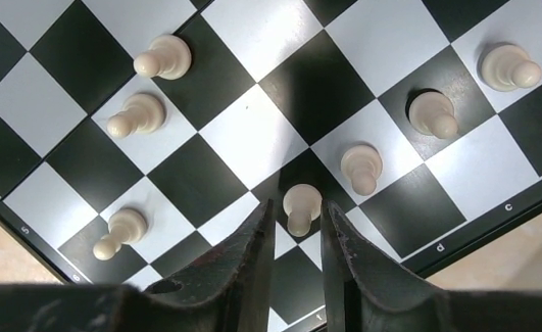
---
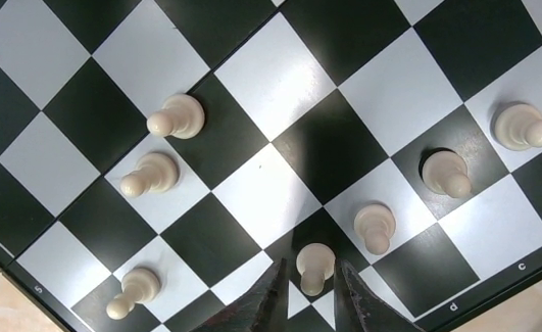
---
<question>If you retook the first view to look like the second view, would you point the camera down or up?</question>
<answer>up</answer>
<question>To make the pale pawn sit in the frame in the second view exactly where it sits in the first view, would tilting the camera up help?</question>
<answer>no</answer>
